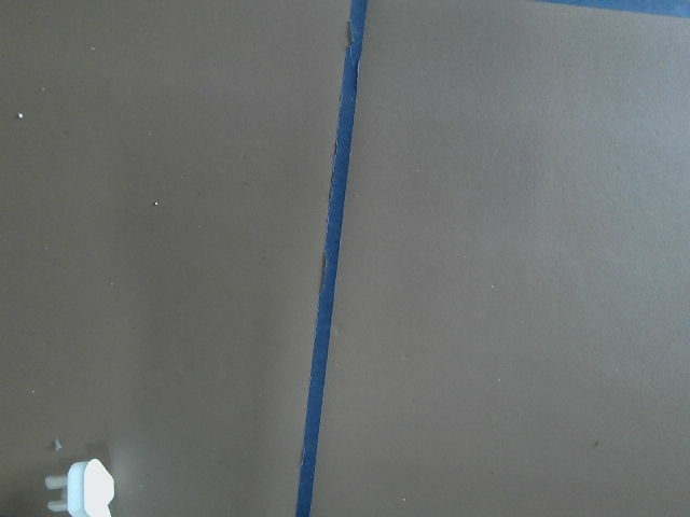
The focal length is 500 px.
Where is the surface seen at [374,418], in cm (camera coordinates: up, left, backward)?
(-11.0, -1.9, -34.0)

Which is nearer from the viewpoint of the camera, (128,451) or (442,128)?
(442,128)

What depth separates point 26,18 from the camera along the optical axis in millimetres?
320

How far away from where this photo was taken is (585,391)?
0.334 m

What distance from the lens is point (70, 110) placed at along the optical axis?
1.068 feet

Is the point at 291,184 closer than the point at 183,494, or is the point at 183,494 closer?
the point at 291,184

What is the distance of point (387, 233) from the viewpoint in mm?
327

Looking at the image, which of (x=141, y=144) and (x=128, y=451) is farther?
(x=128, y=451)

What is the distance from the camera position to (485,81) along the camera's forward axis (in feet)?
1.037

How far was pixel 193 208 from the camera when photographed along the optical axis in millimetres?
329

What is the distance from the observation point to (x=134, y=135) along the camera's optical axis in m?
0.326

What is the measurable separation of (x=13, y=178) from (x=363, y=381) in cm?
27.1

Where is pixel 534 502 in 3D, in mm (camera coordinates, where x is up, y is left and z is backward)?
(-169, -129, -342)

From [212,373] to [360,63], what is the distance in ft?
0.747

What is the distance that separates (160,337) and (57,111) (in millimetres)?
163

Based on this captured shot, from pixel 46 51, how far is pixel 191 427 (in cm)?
26.7

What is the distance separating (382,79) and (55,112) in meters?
0.214

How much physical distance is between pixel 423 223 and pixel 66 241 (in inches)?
9.38

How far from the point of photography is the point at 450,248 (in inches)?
12.88

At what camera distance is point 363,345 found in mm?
335

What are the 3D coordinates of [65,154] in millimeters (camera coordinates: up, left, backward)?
(68, 185, -328)
